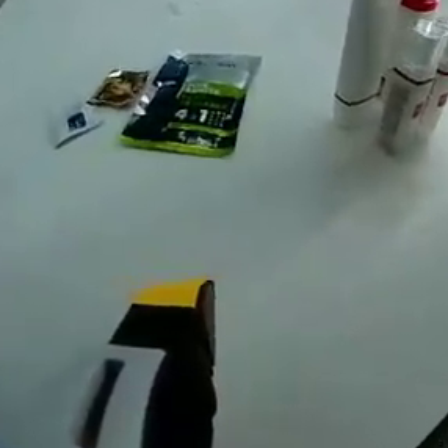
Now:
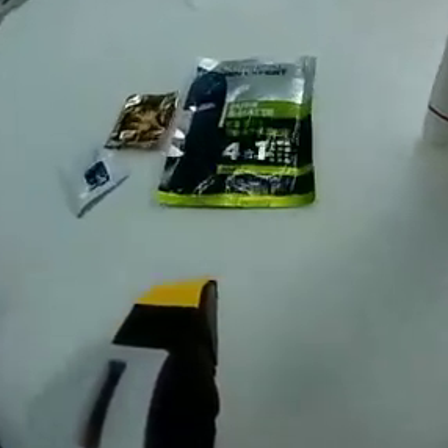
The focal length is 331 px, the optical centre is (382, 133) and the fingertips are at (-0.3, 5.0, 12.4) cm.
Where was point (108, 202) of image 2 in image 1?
[82, 140]
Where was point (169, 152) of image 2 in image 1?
[135, 111]
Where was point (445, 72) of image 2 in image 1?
[344, 64]
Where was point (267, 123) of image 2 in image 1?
[212, 99]
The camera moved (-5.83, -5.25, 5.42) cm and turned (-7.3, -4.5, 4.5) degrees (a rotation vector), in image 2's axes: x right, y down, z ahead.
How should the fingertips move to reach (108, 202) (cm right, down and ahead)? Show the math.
In image 1: (82, 140)
Lens distortion: too large to triangulate
Depth by eye: about 18.2 cm
Right of the camera: about -20.7 cm
Down from the camera: about 5.3 cm
Offset = (right, down, depth) - fingertips = (-20.7, 5.3, 18.2) - (-0.3, 5.0, 12.4) = (-20.4, 0.3, 5.8) cm
Between the fingers? no
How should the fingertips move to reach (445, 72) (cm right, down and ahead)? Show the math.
In image 1: (344, 64)
Lens distortion: small
Without the rotation = (344, 64) rotated by (7.3, 4.5, -4.5) degrees = (362, 22)
Disparity in x = 362 - 445 = -83 px
Pixels from centre = 362 - 382 = -20 px
Depth = (focal length * move right - pixels from centre * move ahead) / disparity = (331 * (-5.83) - (-20) * 5.42) / (-83) = (-1929.73 - (-108.4)) / (-83) = -1821.33 / (-83) = 21.9 cm
Right of the camera = (x - centre x) * depth / focal length = (445 - 382) * 21.9 / 331 = 4.2 cm
Down from the camera = (y - centre y) * depth / focal length = (72 - 133) * 21.9 / 331 = -4.0 cm
Offset = (right, down, depth) - fingertips = (4.2, -4.0, 21.9) - (-0.3, 5.0, 12.4) = (4.5, -9.0, 9.5) cm
Between the fingers? no
